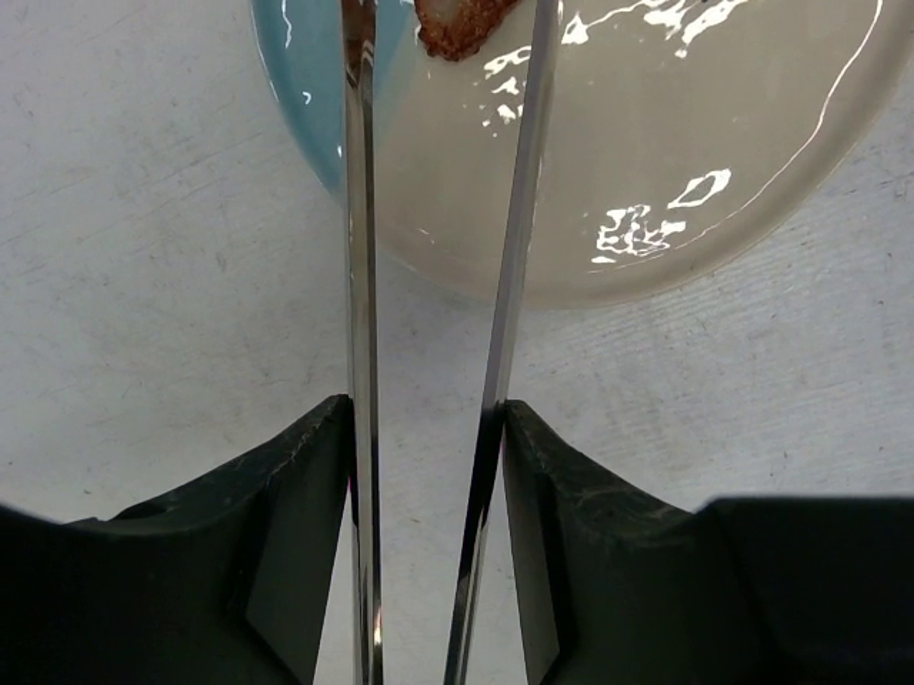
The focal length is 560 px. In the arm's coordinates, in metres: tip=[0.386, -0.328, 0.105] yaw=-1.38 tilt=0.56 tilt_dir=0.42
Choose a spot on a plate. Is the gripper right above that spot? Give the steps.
Plate: pixel (706, 113)
Spot straight below the gripper: (466, 316)
Gap right in the image ≈ 0.081 m
Gap up in the image ≈ 0.076 m
Image right, in the arm's axes = (cos(yaw), sin(yaw)) = (cos(-1.38), sin(-1.38)) = (0.190, -0.982)
Image up, in the arm's axes = (-sin(yaw), cos(yaw)) = (0.982, 0.190)
Move = gap right * image right + gap up * image up = 0.081 * (0.190, -0.982) + 0.076 * (0.982, 0.190) = (0.090, -0.065) m
Goal = tip + move = (0.386, -0.328) + (0.090, -0.065) = (0.476, -0.393) m
Distance to move = sqrt(0.090^2 + (-0.065)^2) = 0.111 m
Lined up (within 0.02 m)? 0.111 >= 0.02, so no
